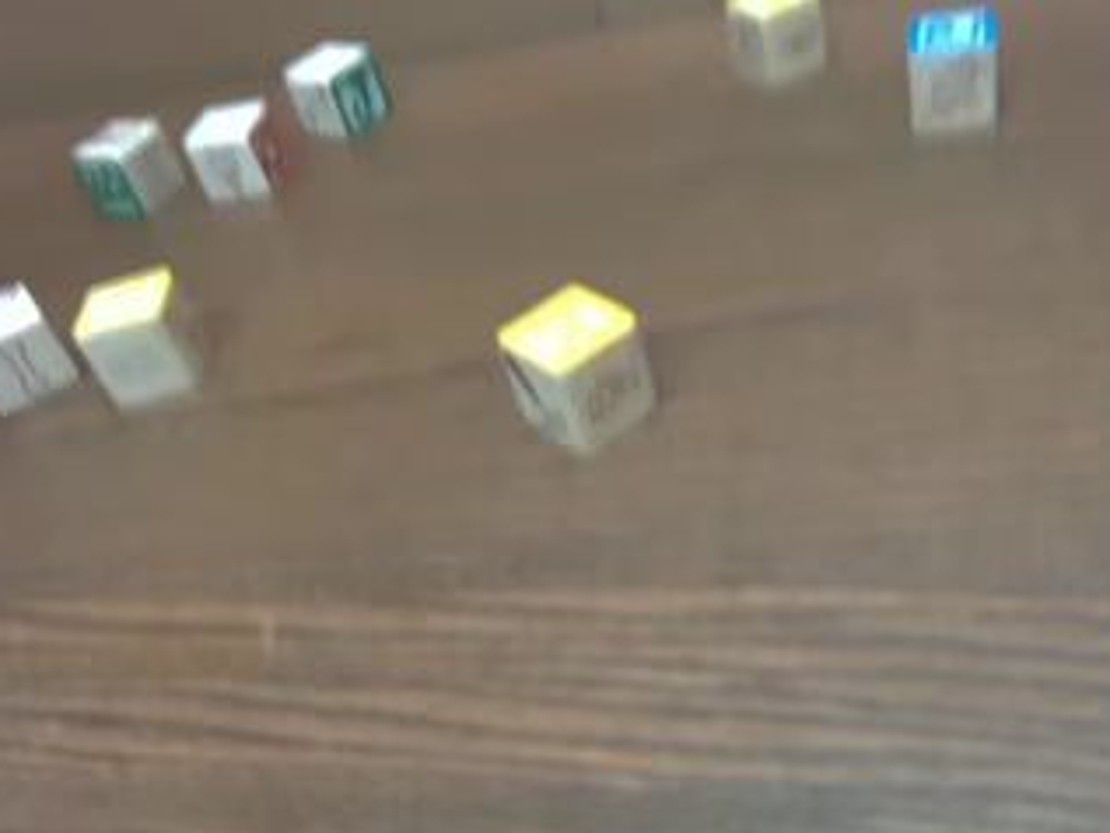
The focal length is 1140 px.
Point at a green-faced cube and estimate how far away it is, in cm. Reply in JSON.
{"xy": [337, 89], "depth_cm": 50.1}
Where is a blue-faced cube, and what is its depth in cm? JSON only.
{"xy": [950, 36], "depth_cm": 39.0}
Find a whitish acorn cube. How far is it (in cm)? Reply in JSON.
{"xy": [576, 369], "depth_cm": 30.0}
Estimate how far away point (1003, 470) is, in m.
0.278
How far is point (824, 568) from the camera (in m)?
0.268
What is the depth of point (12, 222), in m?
0.533
